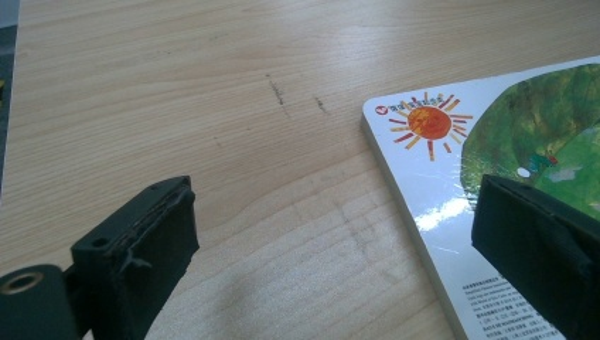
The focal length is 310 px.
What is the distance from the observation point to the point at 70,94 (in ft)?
0.62

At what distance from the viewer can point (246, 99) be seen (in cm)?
18.6

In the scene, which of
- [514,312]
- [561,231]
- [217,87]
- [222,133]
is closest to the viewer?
[561,231]

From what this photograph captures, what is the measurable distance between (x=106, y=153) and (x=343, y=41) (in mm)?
167

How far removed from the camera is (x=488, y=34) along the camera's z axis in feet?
0.74

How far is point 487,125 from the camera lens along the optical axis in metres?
0.16

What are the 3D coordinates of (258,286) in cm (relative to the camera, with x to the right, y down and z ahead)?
(-1.7, 4.8, 12.7)

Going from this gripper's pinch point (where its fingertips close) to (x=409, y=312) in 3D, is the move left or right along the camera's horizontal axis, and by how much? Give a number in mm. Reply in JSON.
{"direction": "right", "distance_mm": 34}

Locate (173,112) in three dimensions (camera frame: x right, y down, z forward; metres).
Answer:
(-0.075, -0.034, 0.181)

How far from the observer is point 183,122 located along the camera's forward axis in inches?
6.95

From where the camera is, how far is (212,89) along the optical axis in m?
0.19

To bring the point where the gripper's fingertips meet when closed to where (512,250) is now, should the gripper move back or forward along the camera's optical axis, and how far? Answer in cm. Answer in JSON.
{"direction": "back", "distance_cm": 3.7}

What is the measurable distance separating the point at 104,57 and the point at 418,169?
0.709 feet

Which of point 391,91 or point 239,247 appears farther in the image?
point 391,91

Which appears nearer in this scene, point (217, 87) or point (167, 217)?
point (167, 217)

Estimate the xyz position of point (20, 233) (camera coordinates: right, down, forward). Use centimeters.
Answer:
(-12.9, 2.9, 14.0)

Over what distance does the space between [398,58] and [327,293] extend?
0.529 ft

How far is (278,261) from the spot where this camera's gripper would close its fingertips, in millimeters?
42

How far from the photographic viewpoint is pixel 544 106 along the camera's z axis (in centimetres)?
16.3

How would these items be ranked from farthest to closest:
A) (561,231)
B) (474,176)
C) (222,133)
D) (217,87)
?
(217,87), (222,133), (474,176), (561,231)

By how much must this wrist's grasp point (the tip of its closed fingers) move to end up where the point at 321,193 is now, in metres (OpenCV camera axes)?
(0.001, 0.004, 0.037)

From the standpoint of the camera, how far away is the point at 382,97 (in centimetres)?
17.1

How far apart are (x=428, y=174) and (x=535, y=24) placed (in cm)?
18.7

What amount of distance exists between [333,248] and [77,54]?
0.22 meters

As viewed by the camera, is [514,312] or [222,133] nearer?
[514,312]

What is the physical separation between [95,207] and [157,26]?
0.15m

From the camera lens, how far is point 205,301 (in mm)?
124
